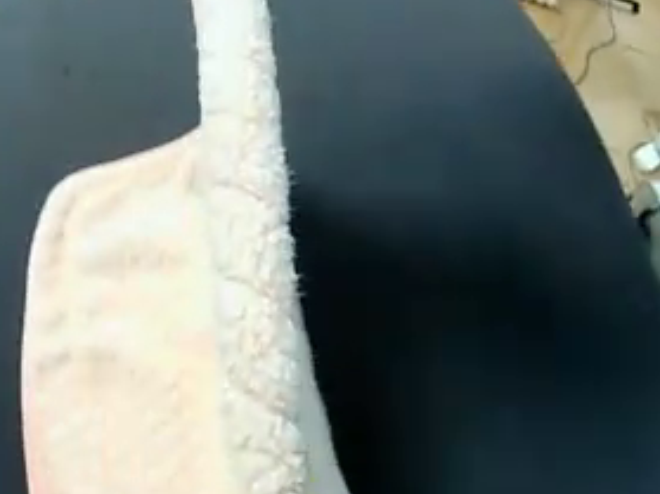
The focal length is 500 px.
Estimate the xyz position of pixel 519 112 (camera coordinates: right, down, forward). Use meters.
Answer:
(0.173, -0.129, 0.428)

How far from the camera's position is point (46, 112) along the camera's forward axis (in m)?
0.40

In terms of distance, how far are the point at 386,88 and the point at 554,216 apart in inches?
6.91

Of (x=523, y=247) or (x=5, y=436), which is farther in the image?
(x=523, y=247)

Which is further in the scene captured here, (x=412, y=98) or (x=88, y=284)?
(x=412, y=98)

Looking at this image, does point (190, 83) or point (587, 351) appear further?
point (190, 83)

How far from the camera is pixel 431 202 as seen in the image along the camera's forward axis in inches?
14.71

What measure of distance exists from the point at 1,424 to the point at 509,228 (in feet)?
1.31

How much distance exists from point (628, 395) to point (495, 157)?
21.5 centimetres

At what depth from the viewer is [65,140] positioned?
0.38 metres

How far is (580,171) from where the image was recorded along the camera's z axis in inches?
15.96

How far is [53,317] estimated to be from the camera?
30.8 cm

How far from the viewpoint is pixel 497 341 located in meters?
0.33

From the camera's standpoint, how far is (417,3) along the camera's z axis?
489 millimetres

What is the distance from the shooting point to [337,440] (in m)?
0.29

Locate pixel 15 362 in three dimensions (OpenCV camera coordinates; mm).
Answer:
(-220, 73, 296)

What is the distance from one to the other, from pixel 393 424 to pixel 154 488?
15.5cm

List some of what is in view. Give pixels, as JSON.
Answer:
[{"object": "towel", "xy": [209, 334]}]
